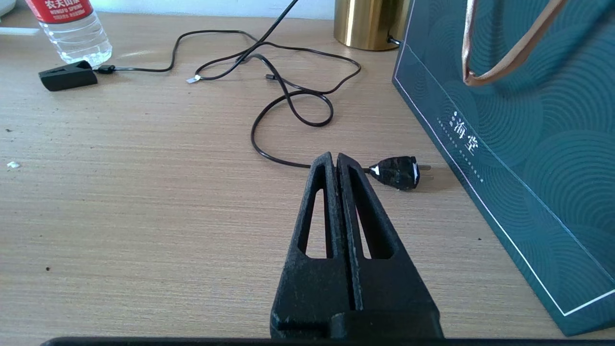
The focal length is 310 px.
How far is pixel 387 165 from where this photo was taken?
0.29 meters

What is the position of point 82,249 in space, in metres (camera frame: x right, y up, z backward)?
(-0.186, -0.061, -0.252)

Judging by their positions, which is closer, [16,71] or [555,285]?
[555,285]

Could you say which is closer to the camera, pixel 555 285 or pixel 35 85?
pixel 555 285

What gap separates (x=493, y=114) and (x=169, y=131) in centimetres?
32.5

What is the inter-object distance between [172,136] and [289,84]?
0.17 metres

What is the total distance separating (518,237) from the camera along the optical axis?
0.805 feet

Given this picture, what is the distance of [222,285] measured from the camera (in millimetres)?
233

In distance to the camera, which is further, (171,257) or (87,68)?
(87,68)

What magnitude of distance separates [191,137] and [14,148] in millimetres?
187

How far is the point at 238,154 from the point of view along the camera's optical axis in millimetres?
327

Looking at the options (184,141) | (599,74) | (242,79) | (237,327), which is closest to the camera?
(599,74)

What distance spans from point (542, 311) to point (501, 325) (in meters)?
0.04

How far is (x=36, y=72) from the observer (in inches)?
16.94

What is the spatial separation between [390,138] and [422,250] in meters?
0.14

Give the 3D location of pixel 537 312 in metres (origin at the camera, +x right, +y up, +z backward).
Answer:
(0.170, -0.103, -0.227)

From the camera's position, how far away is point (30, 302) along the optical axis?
0.22 metres

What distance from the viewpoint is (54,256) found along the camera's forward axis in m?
0.25

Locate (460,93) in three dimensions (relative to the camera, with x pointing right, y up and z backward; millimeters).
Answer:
(141, 76, -287)

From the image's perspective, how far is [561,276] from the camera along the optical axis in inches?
8.39

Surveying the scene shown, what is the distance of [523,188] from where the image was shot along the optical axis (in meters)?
0.23

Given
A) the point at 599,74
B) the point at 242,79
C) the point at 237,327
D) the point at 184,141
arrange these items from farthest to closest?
the point at 242,79 > the point at 184,141 > the point at 237,327 > the point at 599,74

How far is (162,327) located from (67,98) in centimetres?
34.0
